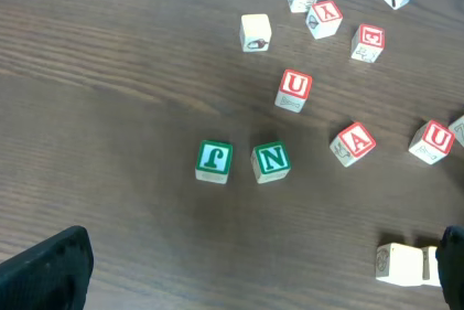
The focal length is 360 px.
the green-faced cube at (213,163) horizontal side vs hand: left
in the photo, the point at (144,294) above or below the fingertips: below
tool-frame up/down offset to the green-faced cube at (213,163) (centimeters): down 10.7
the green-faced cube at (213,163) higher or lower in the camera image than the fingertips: higher
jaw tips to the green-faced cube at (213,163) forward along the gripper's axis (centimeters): 20.6
